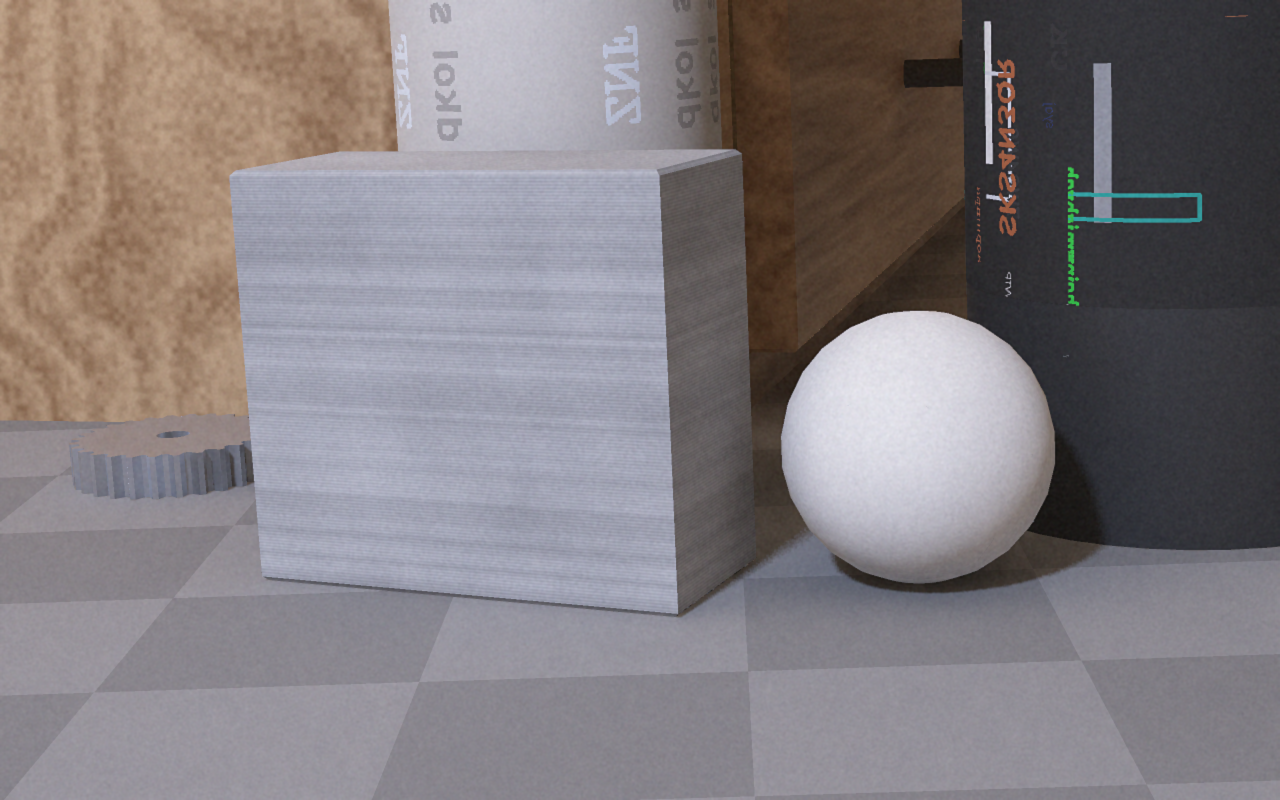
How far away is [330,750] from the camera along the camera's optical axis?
282mm

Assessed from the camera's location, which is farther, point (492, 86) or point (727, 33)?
point (727, 33)

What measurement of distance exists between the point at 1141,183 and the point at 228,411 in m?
0.23

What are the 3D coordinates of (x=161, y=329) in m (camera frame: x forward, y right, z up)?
(0.492, -0.108, 0.016)

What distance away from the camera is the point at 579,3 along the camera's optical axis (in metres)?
0.37

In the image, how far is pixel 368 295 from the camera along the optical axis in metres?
0.34

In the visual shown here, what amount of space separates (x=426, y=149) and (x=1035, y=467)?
0.413ft

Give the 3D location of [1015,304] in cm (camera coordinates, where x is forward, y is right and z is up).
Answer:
(36.6, 6.3, 1.6)

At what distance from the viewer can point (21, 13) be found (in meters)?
0.49

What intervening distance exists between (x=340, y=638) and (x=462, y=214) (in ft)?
0.22

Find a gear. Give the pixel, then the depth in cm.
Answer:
(164,457), 42.4 cm

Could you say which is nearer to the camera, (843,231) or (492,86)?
(492,86)

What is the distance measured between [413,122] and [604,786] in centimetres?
16.1

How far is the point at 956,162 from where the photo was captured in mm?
725

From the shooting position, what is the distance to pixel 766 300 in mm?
473

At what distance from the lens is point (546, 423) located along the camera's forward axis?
0.33 meters

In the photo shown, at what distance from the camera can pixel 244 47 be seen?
1.552 ft

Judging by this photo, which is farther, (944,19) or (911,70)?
(944,19)
